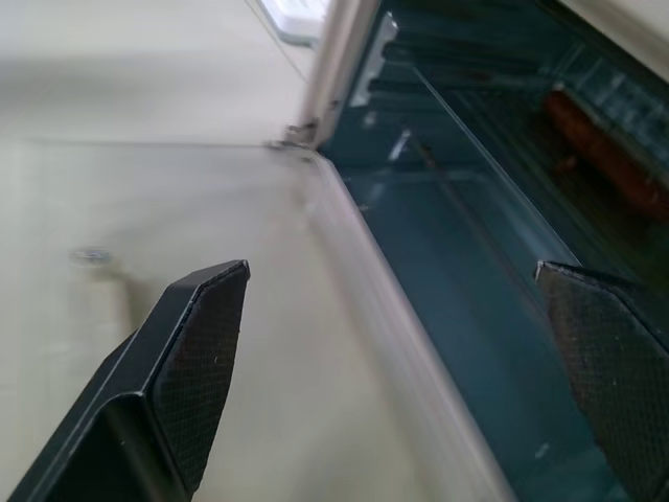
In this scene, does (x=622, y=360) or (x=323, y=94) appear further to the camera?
(x=323, y=94)

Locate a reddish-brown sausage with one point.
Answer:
[606,152]

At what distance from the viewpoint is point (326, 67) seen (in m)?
0.26

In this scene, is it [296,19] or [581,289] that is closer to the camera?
[581,289]

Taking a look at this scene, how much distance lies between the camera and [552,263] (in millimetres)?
96

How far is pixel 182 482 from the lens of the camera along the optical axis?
6.5 cm

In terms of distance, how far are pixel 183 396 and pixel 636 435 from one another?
7.4 cm

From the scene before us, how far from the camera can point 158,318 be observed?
0.07 metres

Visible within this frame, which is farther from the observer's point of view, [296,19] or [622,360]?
[296,19]

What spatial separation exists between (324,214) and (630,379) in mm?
225

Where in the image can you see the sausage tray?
(544, 137)

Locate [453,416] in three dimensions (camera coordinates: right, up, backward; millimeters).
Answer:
(54, -73, -180)

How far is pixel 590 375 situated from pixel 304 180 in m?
0.25

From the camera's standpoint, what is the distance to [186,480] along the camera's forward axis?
66mm

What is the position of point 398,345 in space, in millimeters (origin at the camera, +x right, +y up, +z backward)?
(35, -48, -210)

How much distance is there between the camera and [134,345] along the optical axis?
6.5 centimetres

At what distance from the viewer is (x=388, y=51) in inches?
10.24

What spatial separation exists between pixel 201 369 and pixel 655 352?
2.88 inches

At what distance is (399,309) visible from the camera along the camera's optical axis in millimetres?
220
